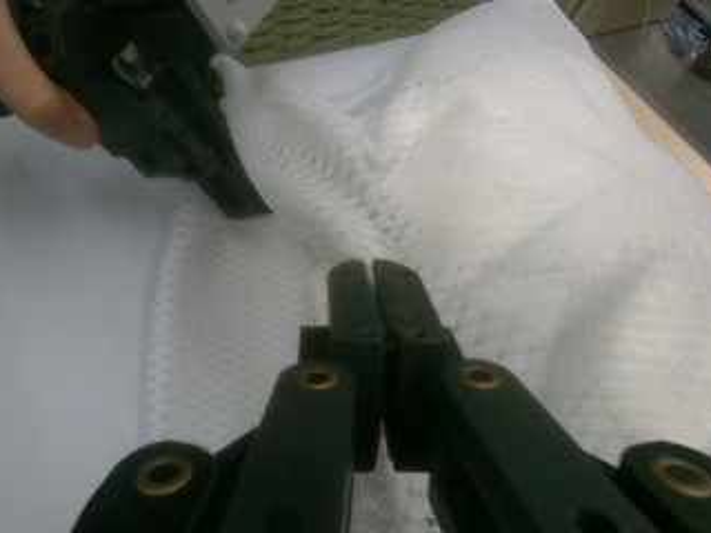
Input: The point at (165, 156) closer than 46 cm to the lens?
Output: yep
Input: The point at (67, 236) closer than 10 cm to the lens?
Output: nope
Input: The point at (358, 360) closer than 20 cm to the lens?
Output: yep
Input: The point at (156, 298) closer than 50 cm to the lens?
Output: yep
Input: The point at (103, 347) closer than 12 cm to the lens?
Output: nope
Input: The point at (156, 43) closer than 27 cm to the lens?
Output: yep
